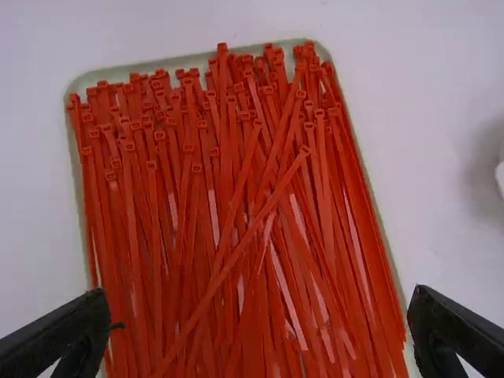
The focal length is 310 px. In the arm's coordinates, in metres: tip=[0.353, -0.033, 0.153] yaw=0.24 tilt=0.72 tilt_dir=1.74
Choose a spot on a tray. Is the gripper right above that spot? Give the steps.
Tray: at (75, 83)
Where the gripper would land: (248, 284)
Gap right in the image ≈ -0.165 m
Gap up in the image ≈ 0.184 m
Image right, in the arm's axes = (cos(yaw), sin(yaw)) = (cos(0.24), sin(0.24)) = (0.971, 0.238)
Image up, in the arm's axes = (-sin(yaw), cos(yaw)) = (-0.238, 0.971)
Move = gap right × image right + gap up × image up = -0.165 × (0.971, 0.238) + 0.184 × (-0.238, 0.971) = (-0.204, 0.139) m
Goal = tip + move = (0.353, -0.033) + (-0.204, 0.139) = (0.149, 0.106) m
Length of the move = √((-0.204)² + 0.139²) = 0.247 m
Lined up (within 0.02 m)? 0.247 ≥ 0.02, so no
